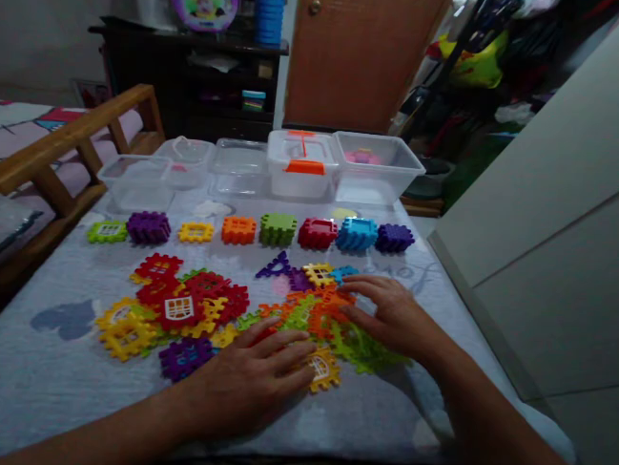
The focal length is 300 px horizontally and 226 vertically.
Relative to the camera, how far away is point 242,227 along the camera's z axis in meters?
0.476

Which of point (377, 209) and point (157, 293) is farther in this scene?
point (377, 209)

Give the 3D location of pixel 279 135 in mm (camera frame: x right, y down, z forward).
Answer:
(-66, -275, 625)

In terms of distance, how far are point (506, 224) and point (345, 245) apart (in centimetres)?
66.8

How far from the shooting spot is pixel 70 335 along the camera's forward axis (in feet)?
1.064

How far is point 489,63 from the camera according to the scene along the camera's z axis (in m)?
1.390

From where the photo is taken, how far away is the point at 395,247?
20.12 inches

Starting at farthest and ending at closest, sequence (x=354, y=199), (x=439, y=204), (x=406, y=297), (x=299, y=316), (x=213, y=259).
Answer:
(x=439, y=204) → (x=354, y=199) → (x=213, y=259) → (x=299, y=316) → (x=406, y=297)

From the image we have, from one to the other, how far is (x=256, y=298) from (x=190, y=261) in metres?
0.128

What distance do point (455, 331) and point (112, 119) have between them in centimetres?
132.4

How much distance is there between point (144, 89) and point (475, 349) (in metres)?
1.489

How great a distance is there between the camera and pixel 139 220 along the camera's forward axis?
43.5 centimetres

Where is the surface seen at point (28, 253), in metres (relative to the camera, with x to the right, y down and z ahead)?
(-0.505, 0.050, 0.501)

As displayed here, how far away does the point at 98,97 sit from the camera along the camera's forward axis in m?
2.080

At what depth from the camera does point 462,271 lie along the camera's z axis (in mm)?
1146

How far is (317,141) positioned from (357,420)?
2.074 feet

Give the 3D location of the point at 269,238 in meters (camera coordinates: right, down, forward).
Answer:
(-0.066, 0.012, 0.478)

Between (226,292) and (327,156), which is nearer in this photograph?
(226,292)

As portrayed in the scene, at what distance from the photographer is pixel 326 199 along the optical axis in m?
0.631

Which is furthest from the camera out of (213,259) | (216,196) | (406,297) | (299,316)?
(216,196)

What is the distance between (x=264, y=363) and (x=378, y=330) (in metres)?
0.126

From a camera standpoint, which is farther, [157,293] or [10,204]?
[10,204]

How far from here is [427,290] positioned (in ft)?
1.554
